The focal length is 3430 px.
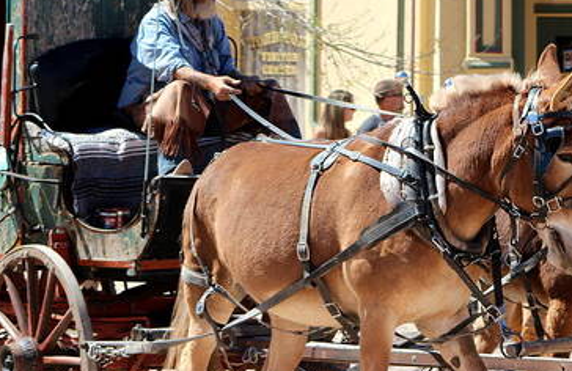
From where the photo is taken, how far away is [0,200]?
17497mm

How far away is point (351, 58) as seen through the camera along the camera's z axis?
33.5 metres

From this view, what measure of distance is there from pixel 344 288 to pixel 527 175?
1352mm

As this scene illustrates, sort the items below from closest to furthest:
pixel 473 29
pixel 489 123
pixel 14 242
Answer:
pixel 489 123, pixel 14 242, pixel 473 29

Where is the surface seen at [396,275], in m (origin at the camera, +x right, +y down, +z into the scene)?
(0.45, 0.37, 14.00)

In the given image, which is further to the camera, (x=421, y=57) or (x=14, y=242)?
(x=421, y=57)

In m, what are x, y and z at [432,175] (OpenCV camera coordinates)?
(0.60, -0.04, 14.06)

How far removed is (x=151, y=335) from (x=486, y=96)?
320cm

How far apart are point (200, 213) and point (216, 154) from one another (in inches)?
23.1

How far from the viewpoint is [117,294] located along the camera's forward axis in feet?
59.2

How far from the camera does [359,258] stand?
14185 millimetres

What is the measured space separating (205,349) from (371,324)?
8.09 feet

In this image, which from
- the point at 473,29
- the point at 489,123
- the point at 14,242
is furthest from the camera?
the point at 473,29

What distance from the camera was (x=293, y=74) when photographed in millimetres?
34896

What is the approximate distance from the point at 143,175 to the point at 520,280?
202cm

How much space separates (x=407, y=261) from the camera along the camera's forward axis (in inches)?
550

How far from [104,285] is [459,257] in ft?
15.2

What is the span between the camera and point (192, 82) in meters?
16.6

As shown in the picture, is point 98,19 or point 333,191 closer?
point 333,191

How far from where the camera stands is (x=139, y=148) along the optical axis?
56.4 feet

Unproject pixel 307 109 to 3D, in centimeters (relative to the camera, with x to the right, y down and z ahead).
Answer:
(21, -76, 3431)

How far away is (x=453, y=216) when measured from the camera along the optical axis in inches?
549

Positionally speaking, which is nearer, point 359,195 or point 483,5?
point 359,195
